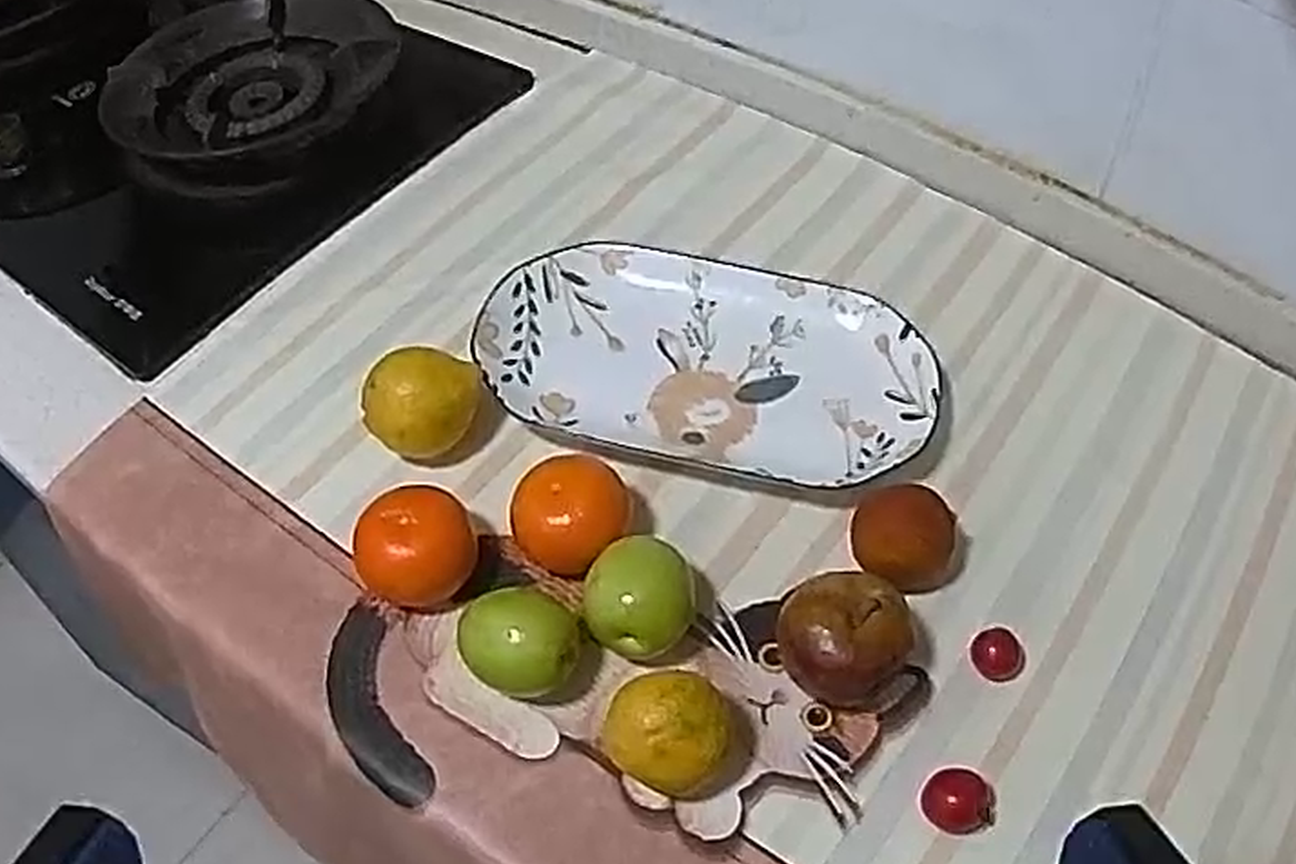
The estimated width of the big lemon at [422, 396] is 6.5 centimetres.
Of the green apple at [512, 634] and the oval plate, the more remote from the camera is the oval plate.
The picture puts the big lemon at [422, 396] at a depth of 59.7 centimetres.
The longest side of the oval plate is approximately 28.0 centimetres.
